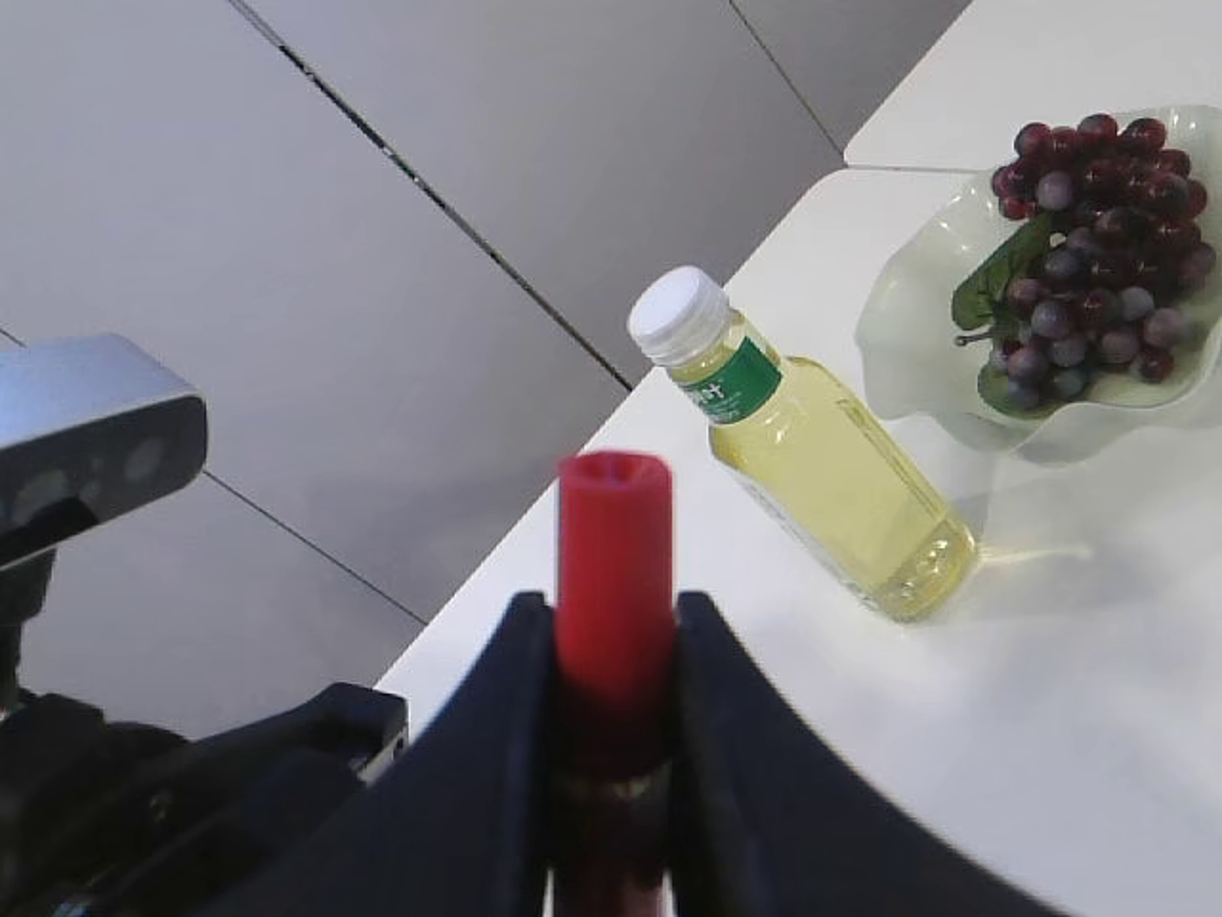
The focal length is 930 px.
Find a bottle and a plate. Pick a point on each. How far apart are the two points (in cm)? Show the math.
Bottle: pixel (821, 449), depth ≈ 40.8 cm
Plate: pixel (917, 325), depth ≈ 54.1 cm
Gap across the image ≈ 10.8 cm
Depth gap = 54.1 - 40.8 = 13.3 cm
Straight-line distance = sqrt(gap across the image^2 + depth gap^2) = sqrt(10.8^2 + 13.3^2) = 17.1 cm
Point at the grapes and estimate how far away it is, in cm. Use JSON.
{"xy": [1079, 230], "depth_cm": 46.7}
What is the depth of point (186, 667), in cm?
112.7
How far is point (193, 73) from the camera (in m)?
0.929
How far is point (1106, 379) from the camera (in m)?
0.465
